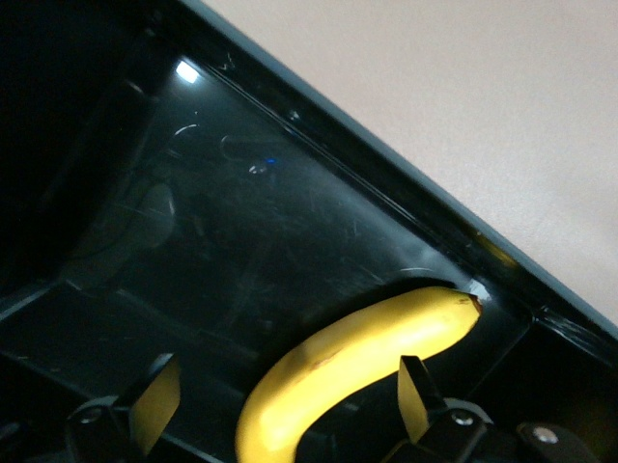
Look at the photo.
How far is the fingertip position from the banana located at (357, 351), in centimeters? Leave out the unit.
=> 5.6
